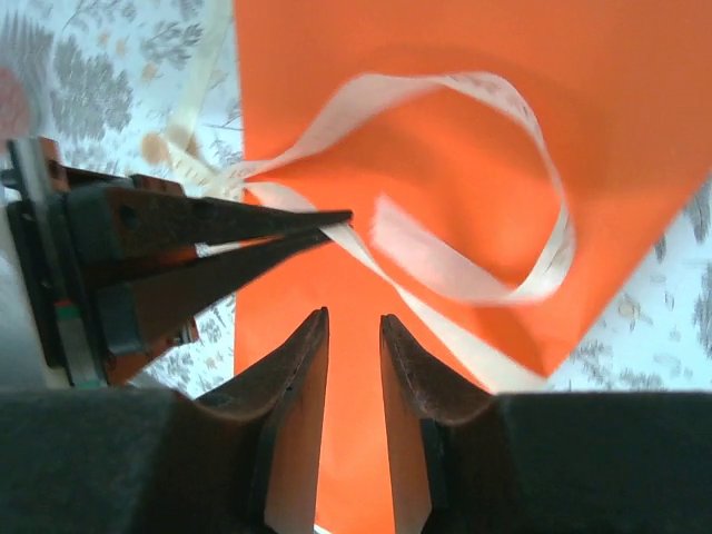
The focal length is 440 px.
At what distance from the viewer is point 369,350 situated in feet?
0.904

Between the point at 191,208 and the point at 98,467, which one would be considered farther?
the point at 191,208

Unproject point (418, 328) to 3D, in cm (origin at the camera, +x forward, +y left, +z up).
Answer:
(25.5, -3.5, -3.7)

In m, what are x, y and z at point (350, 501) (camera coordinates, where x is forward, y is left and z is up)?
(0.295, 0.005, -0.160)

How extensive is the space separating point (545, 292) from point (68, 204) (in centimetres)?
19.5

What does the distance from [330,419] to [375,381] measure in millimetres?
45

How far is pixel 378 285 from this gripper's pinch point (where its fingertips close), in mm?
118

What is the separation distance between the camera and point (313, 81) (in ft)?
0.871

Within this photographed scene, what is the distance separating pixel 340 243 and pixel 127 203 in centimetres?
9.7

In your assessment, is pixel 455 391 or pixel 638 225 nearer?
pixel 455 391

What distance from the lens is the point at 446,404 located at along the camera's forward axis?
7.3 centimetres

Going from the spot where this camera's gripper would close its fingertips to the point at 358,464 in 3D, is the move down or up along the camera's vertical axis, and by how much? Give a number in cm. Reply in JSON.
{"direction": "down", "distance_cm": 11.3}

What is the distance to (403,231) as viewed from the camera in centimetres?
24.9

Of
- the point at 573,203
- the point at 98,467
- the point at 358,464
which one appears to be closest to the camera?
the point at 98,467

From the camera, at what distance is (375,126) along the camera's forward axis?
0.801 feet

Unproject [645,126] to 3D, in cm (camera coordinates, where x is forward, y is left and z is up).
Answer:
(17.5, -11.6, 5.6)

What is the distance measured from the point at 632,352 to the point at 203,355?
36.0cm

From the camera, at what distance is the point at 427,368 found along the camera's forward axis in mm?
94

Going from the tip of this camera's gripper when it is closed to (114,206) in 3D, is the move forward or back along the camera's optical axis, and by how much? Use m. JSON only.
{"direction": "back", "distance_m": 0.025}

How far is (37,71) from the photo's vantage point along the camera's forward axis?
0.490 metres

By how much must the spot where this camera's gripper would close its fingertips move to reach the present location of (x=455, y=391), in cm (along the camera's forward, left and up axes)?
(-6.8, -2.0, -0.4)

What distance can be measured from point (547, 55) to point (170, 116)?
323 millimetres

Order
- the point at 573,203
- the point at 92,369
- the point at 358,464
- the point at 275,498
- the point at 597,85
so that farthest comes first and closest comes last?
the point at 358,464
the point at 573,203
the point at 597,85
the point at 92,369
the point at 275,498

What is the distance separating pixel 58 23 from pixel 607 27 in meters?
0.522

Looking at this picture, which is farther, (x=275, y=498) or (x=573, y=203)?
(x=573, y=203)

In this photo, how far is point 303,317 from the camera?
29.8 cm

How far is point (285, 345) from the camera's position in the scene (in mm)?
110
